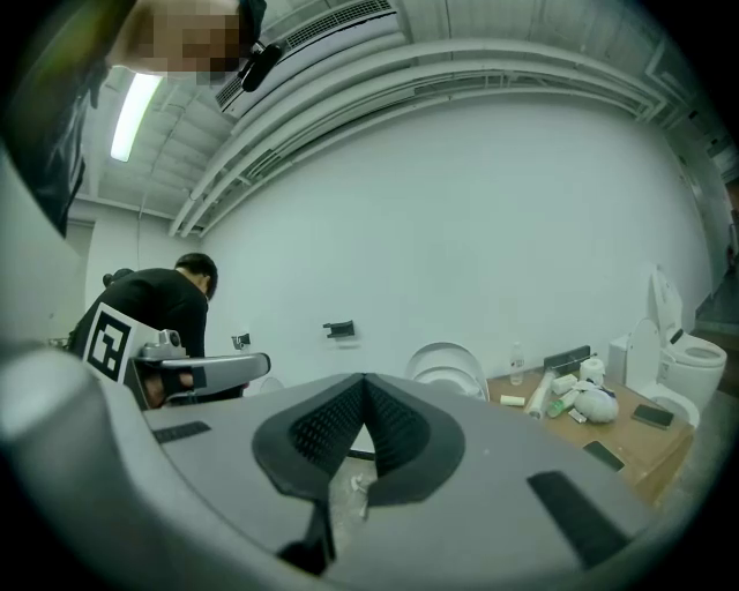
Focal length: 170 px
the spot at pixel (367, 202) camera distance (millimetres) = 1108
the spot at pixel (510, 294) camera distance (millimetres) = 789
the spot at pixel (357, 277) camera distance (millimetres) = 1114
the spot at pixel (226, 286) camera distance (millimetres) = 1693
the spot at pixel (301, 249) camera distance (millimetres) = 1288
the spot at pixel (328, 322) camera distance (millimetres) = 1179
